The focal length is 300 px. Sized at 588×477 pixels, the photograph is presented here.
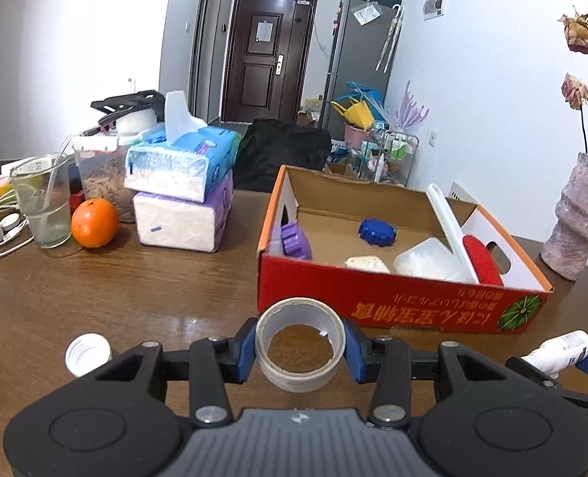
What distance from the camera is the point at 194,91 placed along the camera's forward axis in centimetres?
321.4

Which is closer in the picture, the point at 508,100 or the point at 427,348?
the point at 427,348

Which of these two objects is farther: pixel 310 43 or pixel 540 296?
pixel 310 43

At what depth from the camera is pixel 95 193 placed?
0.35m

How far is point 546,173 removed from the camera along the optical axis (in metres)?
0.75

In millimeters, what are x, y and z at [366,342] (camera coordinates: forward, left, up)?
(106, -27, -39)

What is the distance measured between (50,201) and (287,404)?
0.35 m

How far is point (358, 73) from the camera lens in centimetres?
252.9

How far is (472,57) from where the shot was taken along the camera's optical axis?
1.17 meters

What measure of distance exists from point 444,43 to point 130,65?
7.813 feet

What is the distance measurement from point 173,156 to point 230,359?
25.3 cm

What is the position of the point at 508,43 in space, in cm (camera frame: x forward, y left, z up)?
(86.8, -91.9, 86.4)

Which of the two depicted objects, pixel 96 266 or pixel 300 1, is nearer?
pixel 96 266

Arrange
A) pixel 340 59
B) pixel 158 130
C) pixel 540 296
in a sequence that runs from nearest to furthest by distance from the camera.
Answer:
pixel 540 296 → pixel 158 130 → pixel 340 59

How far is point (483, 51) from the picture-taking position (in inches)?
42.03

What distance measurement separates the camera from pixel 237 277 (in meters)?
0.32

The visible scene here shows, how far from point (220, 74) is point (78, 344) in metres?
4.50

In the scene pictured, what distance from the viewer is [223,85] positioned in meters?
4.11

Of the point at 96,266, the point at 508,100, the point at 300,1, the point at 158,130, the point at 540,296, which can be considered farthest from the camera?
the point at 300,1

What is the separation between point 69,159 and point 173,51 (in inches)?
103.46

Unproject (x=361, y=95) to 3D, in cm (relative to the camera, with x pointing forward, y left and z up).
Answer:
(230.1, -55.4, 120.1)

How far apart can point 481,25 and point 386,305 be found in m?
1.64

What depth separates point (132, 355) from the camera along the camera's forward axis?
8.2 centimetres
